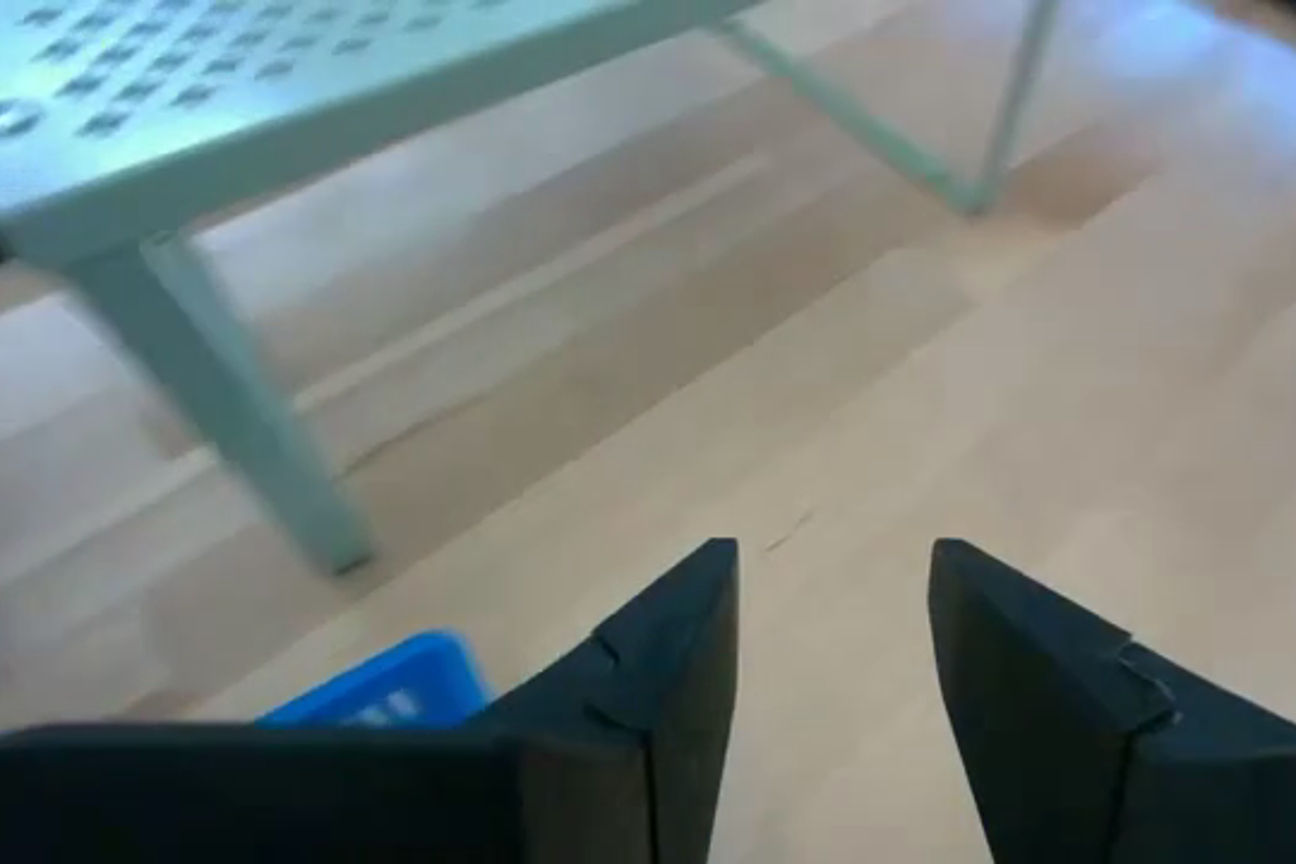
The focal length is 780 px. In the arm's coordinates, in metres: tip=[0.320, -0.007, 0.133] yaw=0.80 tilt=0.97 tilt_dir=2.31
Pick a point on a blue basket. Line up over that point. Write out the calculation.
Blue basket: pixel (414, 687)
Where the gripper would land: (756, 791)
Gap right in the image: about -0.089 m
Gap up in the image: about 0.014 m
Image right, in the arm's axes = (cos(yaw), sin(yaw)) = (cos(0.80), sin(0.80)) = (0.697, 0.717)
Image up, in the arm's axes = (-sin(yaw), cos(yaw)) = (-0.717, 0.697)
Move = gap right * image right + gap up * image up = -0.089 * (0.697, 0.717) + 0.014 * (-0.717, 0.697) = (-0.072, -0.054) m
Target = tip + move = (0.320, -0.007) + (-0.072, -0.054) = (0.248, -0.061) m
Length of the move = sqrt((-0.072)^2 + (-0.054)^2) = 0.090 m
Lined up already (within 0.02 m)? 0.090 >= 0.02, so no
